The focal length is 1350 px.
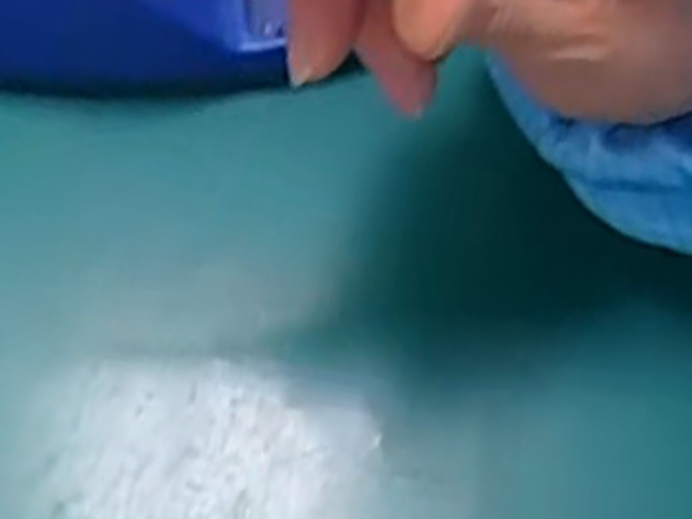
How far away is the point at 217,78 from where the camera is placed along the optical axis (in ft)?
1.298

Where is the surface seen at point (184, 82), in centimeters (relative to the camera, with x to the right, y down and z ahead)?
(-4.7, -5.2, 39.6)

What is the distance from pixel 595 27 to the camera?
264 millimetres

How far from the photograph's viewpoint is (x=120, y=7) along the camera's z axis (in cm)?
37.5

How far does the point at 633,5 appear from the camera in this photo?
268mm

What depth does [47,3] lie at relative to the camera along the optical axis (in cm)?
37.4

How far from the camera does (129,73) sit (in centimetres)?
39.2

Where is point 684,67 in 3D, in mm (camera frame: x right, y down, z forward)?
(72, -41, 285)

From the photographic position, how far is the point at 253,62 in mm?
391

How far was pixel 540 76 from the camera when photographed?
0.906ft

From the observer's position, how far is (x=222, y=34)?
384 mm
